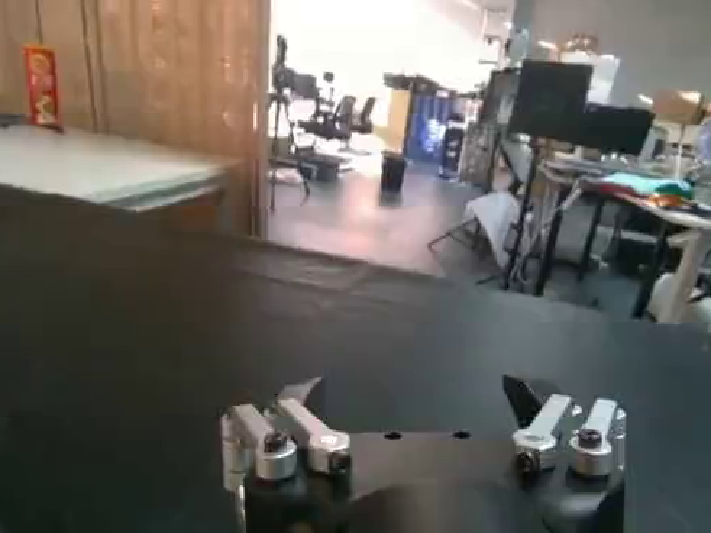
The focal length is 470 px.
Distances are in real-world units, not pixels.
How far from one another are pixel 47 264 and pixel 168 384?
28.1 centimetres

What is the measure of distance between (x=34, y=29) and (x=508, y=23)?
18.555 feet

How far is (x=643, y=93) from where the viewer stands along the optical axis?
5.564 metres

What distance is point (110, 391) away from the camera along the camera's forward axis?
13.70 inches

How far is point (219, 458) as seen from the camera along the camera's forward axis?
29.8 centimetres

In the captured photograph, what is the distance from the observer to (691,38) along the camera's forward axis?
5302 millimetres

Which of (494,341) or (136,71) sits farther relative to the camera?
(136,71)

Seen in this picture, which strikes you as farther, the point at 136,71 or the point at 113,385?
the point at 136,71

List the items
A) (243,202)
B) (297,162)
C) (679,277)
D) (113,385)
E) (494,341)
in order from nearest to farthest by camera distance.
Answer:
(113,385) → (494,341) → (243,202) → (679,277) → (297,162)

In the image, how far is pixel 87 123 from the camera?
1.544 m

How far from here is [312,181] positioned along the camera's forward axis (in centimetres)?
535.5

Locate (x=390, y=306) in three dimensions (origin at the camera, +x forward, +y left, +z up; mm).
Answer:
(532, -40, -45)

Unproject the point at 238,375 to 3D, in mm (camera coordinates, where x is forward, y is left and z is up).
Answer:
(381, 92, -87)

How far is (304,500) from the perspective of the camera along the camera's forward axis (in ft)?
0.380

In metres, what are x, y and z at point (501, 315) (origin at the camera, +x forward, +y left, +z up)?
(0.542, -0.172, -0.057)

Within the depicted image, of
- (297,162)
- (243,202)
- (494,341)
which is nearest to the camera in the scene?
(494,341)

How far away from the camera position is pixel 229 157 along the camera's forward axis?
53.06 inches

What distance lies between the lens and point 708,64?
5.329 metres

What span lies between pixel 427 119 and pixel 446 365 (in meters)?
6.199

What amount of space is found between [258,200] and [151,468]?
0.984m

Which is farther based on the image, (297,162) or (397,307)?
(297,162)

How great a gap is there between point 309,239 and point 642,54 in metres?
4.923

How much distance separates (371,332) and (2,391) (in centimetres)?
29.0
